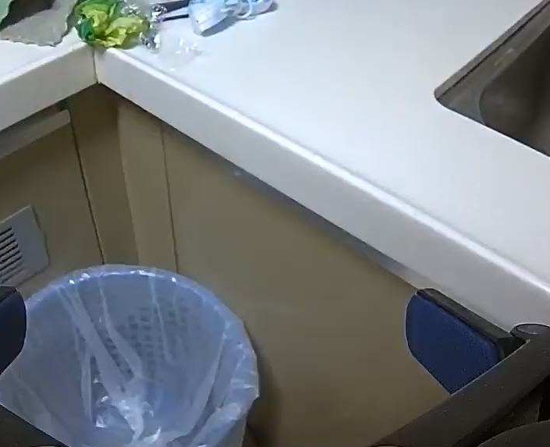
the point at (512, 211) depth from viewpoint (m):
0.31
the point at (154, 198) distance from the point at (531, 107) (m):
0.39
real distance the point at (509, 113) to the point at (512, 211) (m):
0.22
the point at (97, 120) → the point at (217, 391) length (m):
0.28
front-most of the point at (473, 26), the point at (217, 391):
point at (473, 26)
